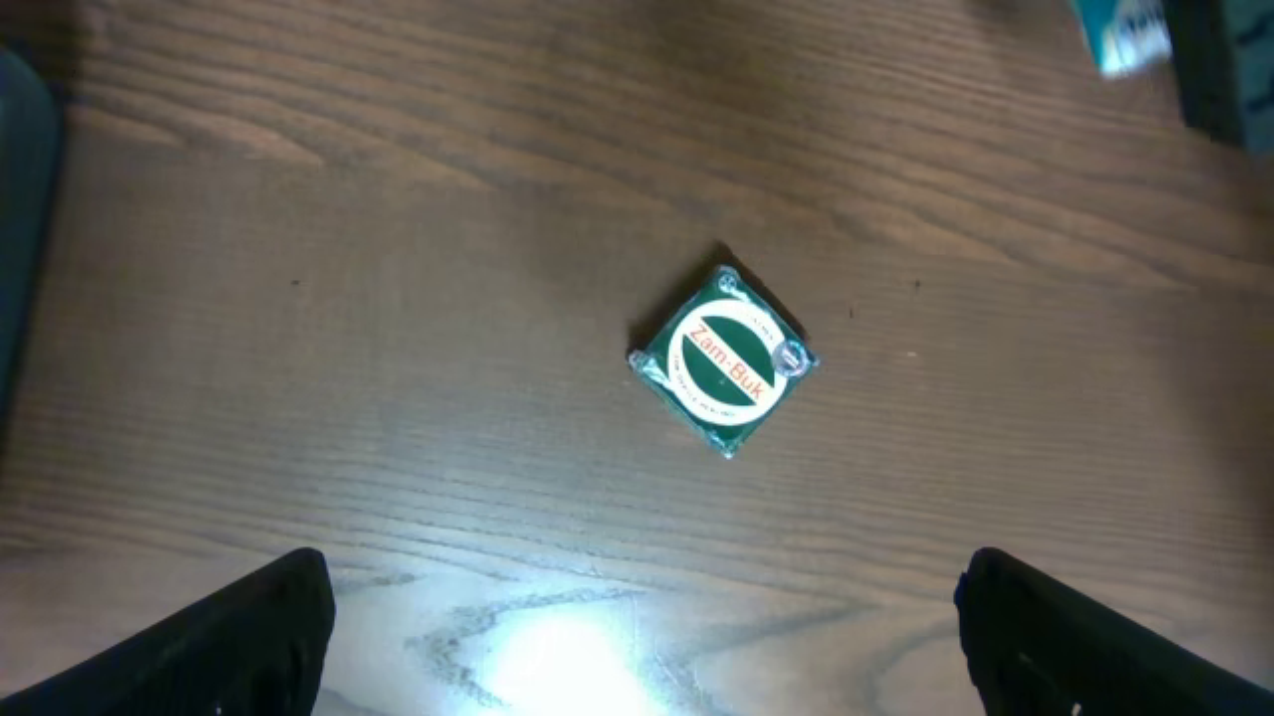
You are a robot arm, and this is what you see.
Give me the signed offset of the teal packet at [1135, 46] from the camera along each of the axes x right, y down, z forward, in metres.
Answer:
(0.190, -0.121, 0.247)
